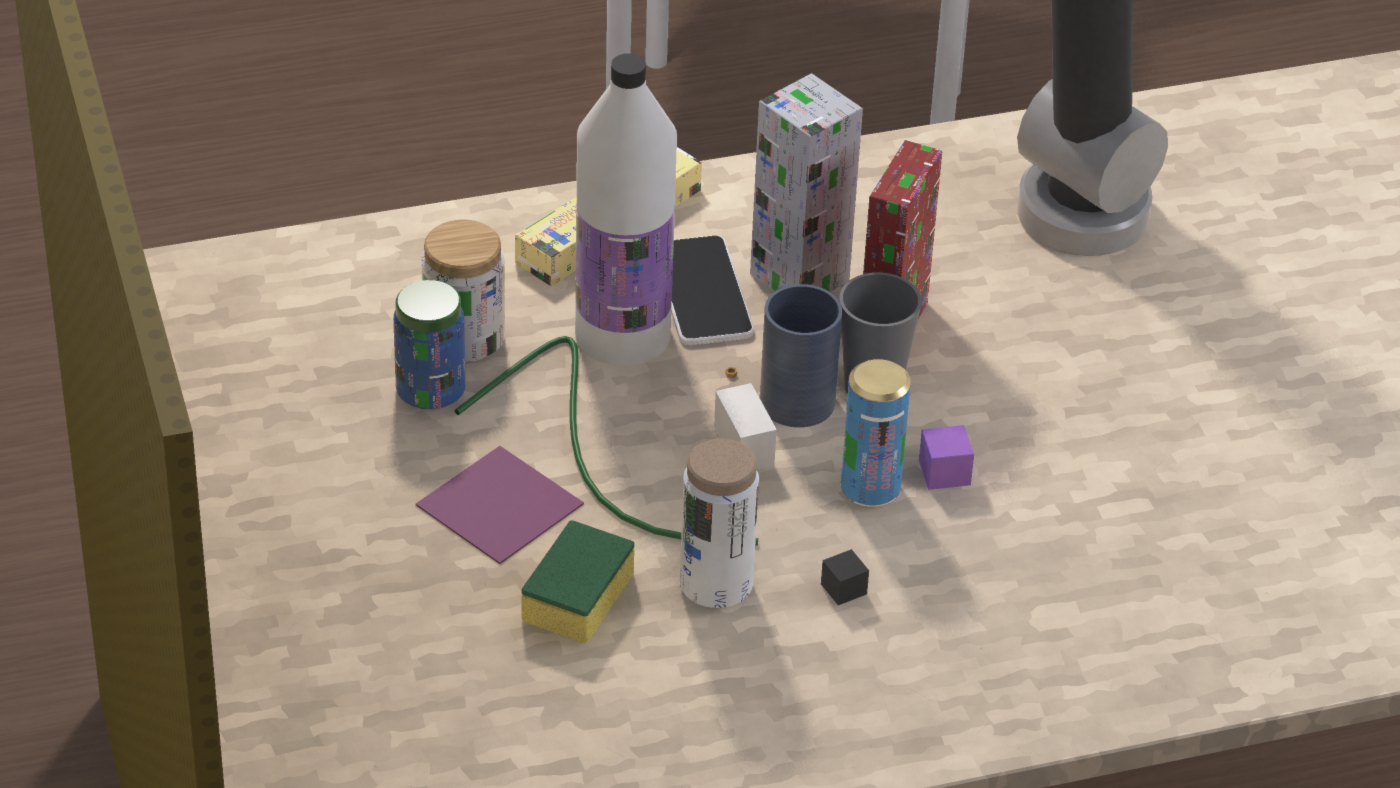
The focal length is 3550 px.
Let me know the depth of the tile at (499,504). Use m.
3.10

Would the jar at (473,277) be more than 5 meters from the camera in this shot? Return a boolean.
False

From this vantage point, how far off is the sponge at (578,581), in m?
2.99

Depth to pixel (1185,418), please. Use m.
3.22

Range to the cup at (878,320), in m?
3.22

